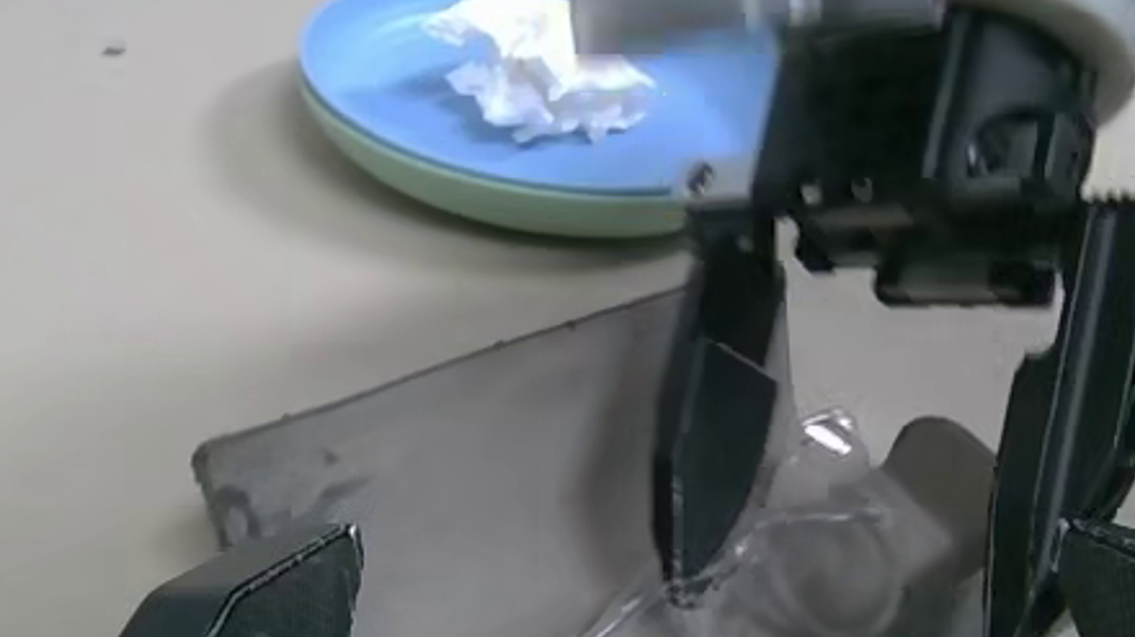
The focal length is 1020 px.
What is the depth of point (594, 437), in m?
0.195
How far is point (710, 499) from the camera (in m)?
0.192
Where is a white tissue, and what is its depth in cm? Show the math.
Location: (532, 86)
Endpoints: (463, 1), (604, 133)
Apparent size = sqrt((604 - 463)**2 + (133 - 1)**2) = 193 px
Real size ~ 6.6 cm
Depth = focal length * real size / apparent size = 1020 * 6.6 / 193 = 34.9 cm
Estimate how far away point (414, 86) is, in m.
0.378
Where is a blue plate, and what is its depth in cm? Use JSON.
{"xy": [372, 65], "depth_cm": 37.7}
